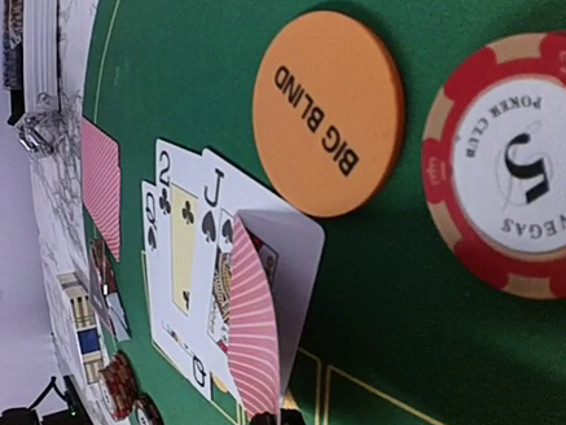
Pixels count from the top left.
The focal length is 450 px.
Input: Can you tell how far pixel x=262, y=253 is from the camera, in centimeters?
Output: roughly 13.3 cm
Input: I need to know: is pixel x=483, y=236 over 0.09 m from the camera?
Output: no
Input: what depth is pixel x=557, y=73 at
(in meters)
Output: roughly 0.053 m
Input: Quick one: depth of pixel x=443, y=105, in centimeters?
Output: roughly 6.9 cm
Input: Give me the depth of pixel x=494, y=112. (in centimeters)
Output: roughly 6.2 cm
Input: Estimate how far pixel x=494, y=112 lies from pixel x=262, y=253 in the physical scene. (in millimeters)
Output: roughly 86 mm
